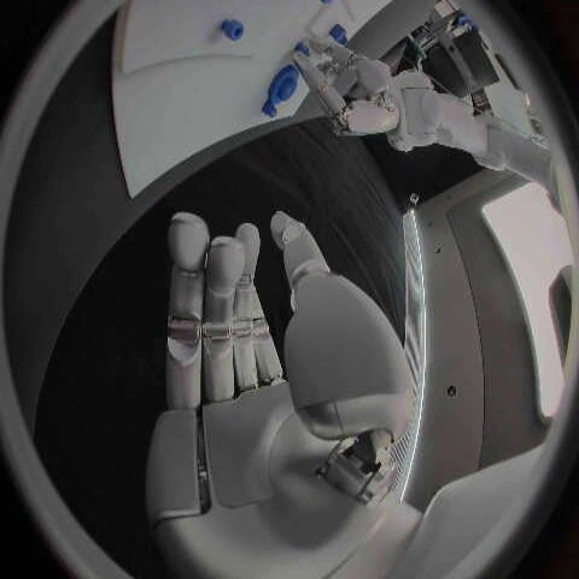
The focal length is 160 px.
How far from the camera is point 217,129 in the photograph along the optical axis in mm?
171

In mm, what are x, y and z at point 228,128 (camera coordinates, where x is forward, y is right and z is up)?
(188, -85, 193)

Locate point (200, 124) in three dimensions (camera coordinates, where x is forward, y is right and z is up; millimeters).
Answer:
(139, -100, 156)

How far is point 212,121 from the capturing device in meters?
0.150

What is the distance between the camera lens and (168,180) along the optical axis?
17.5 cm

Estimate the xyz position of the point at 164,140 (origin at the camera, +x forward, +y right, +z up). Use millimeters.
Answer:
(110, -123, 121)

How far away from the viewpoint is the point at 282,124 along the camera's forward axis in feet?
1.178

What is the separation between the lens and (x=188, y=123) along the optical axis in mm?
121

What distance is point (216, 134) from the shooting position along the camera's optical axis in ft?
0.583

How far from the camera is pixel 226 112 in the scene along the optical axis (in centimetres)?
15.6

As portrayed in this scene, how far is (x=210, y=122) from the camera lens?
148mm

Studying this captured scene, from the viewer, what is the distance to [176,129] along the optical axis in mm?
114
